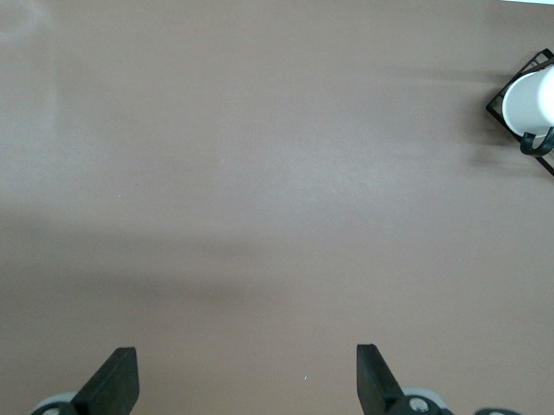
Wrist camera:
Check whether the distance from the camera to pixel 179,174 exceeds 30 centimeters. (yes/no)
yes
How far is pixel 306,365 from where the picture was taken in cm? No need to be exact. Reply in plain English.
The depth is 63 centimeters.
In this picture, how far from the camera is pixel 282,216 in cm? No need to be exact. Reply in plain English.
62 centimeters.
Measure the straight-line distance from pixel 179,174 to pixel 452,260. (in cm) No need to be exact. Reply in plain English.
Just about 48 centimeters.
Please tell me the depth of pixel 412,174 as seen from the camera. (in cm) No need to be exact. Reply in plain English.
Estimated at 62 centimeters.
